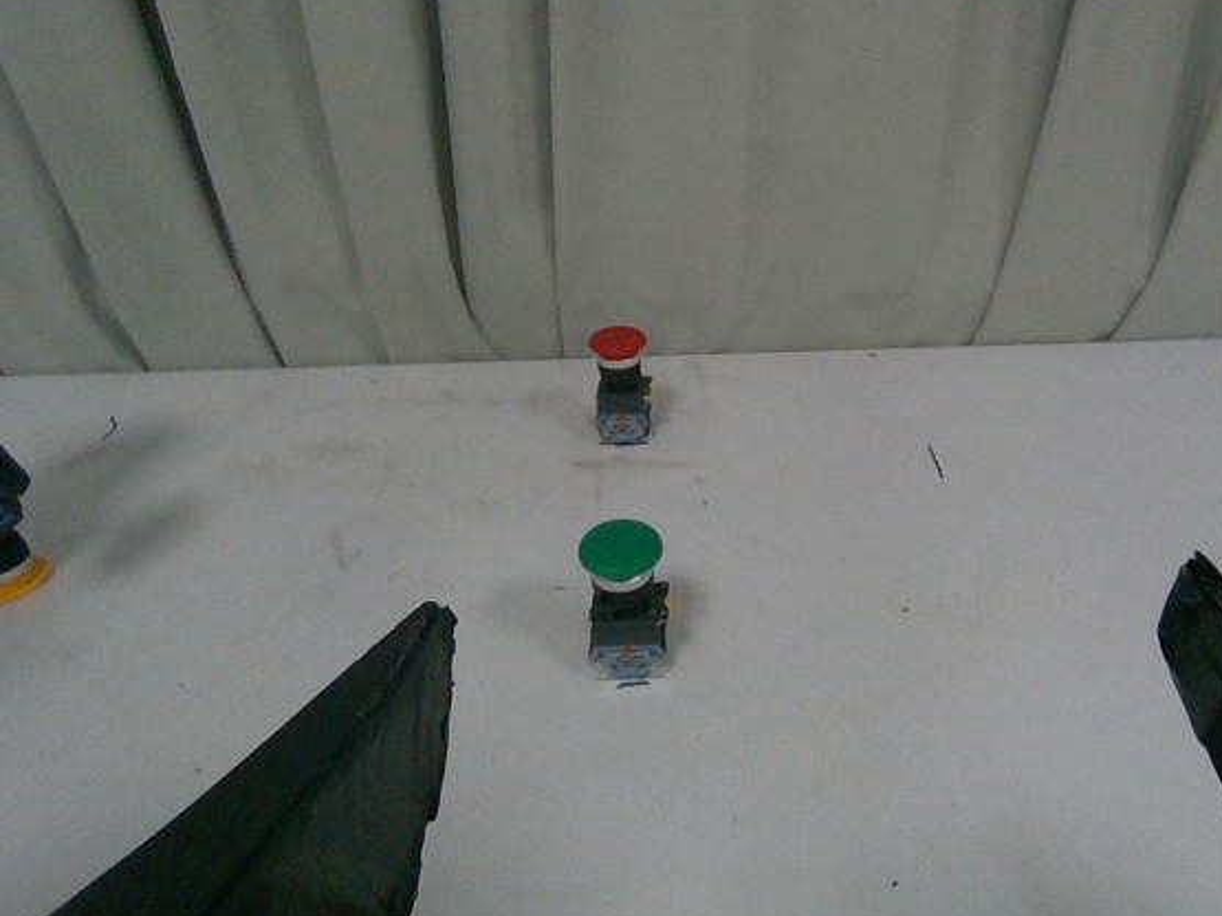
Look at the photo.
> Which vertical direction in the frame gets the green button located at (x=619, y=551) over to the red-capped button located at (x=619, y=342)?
Up.
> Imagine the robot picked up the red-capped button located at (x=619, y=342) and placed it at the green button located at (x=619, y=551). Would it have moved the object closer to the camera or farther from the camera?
Closer.
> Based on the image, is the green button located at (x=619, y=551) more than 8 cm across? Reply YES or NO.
NO.
